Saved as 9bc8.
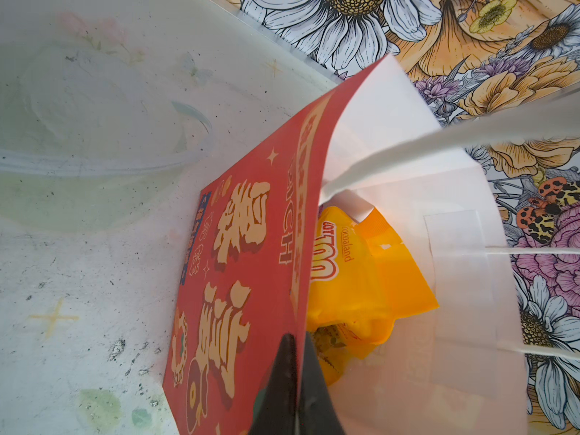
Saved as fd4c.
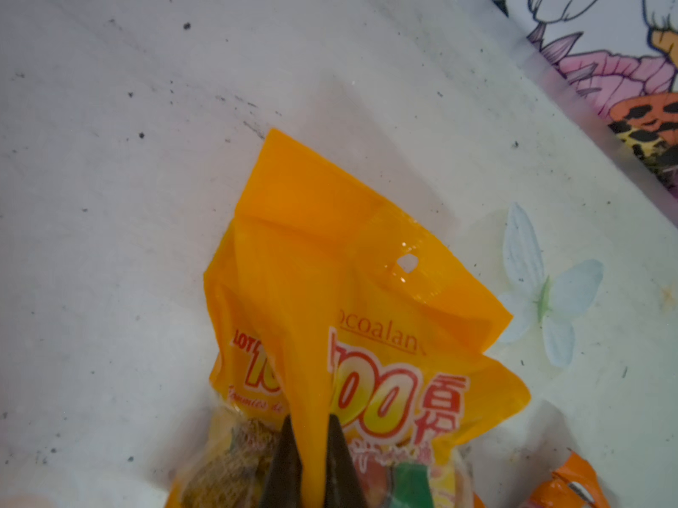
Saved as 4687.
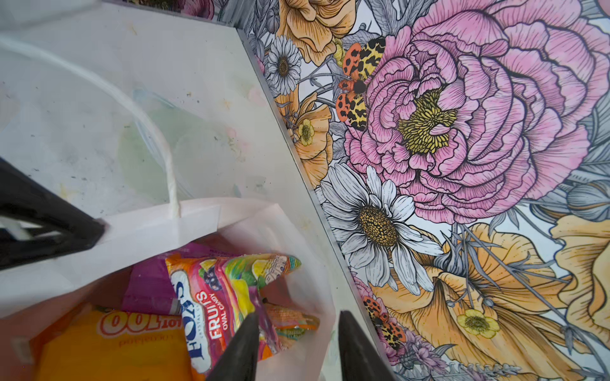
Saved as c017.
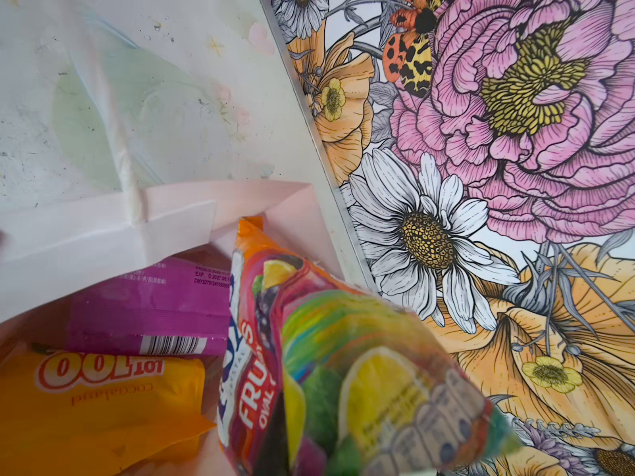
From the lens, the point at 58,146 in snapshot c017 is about 11 inches away.
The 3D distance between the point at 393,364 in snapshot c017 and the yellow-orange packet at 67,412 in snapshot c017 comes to 7 inches.
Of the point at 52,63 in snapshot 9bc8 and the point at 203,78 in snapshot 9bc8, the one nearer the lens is the point at 52,63 in snapshot 9bc8.
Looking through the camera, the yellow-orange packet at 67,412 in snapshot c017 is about 5 inches away.
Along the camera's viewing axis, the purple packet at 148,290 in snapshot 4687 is 9 inches out.
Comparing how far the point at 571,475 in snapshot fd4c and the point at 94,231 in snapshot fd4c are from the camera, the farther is the point at 571,475 in snapshot fd4c.
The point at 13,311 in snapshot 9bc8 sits 9 inches from the camera.
